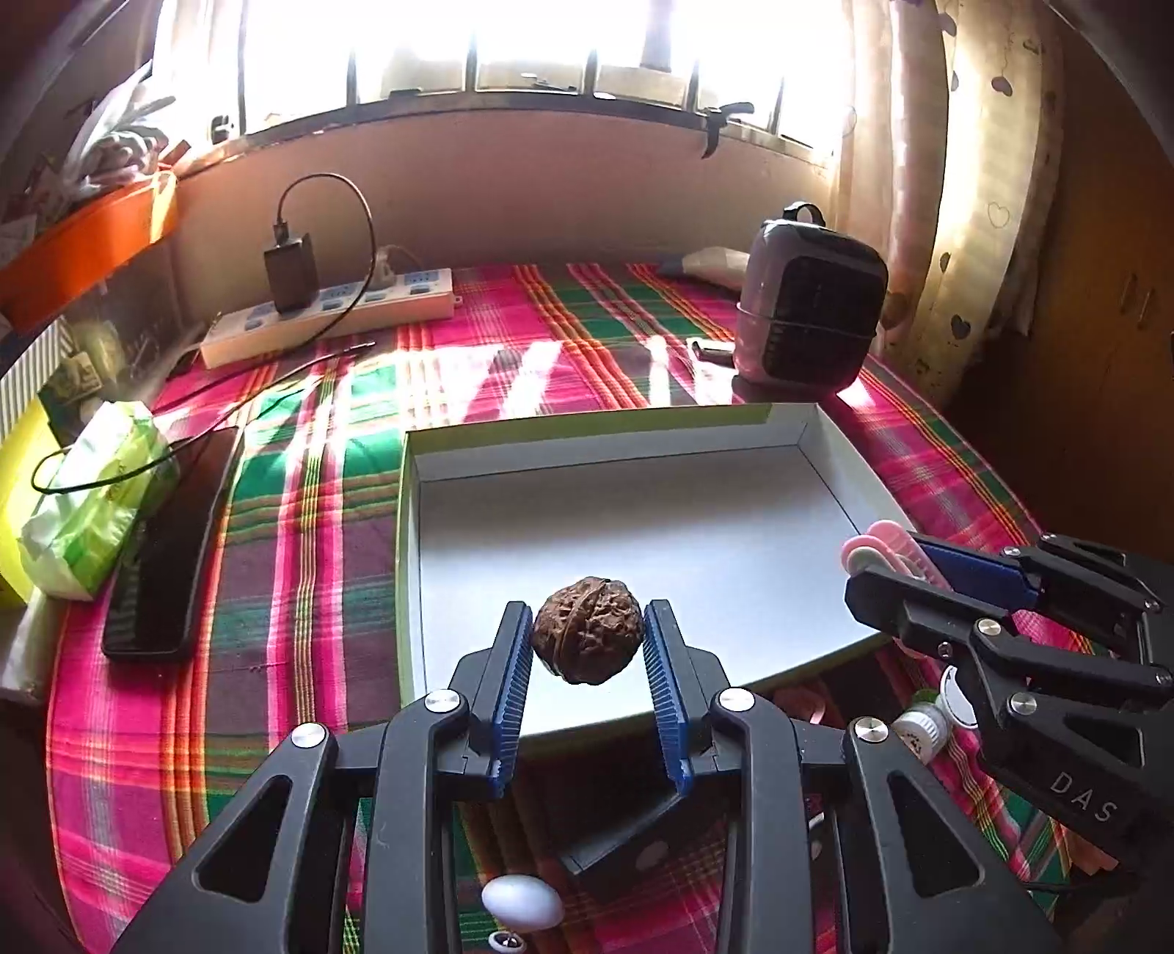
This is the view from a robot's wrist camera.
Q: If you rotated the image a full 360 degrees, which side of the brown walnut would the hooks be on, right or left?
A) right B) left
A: A
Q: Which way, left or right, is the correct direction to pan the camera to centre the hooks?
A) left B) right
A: B
